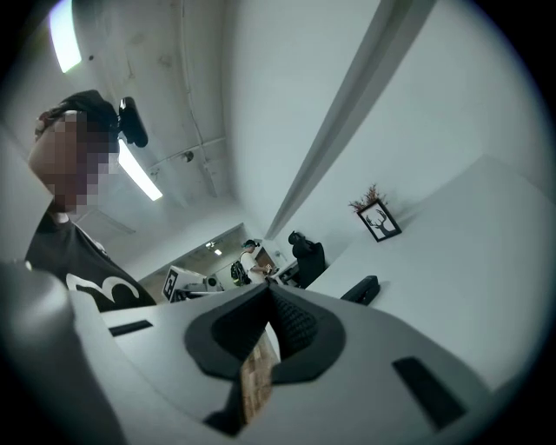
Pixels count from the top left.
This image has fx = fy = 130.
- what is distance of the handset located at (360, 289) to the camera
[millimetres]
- 309 mm, roughly.
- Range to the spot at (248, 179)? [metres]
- That's 1.988 m.
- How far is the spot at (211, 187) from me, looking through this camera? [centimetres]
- 284.1 cm.
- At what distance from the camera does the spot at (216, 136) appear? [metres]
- 1.807 m from the camera.
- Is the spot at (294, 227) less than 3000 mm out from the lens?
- Yep
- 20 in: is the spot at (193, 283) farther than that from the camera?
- Nope
